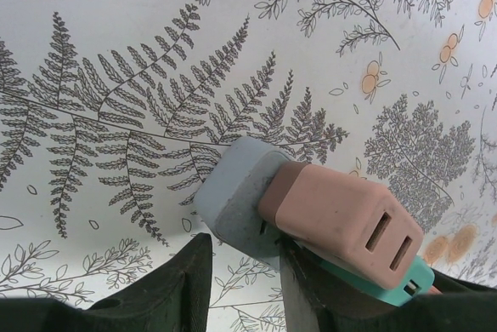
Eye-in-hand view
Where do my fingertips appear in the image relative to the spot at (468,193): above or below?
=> Below.
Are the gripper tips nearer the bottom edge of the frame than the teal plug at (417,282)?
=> No.
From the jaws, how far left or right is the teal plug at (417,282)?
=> 0.068 m to the right.
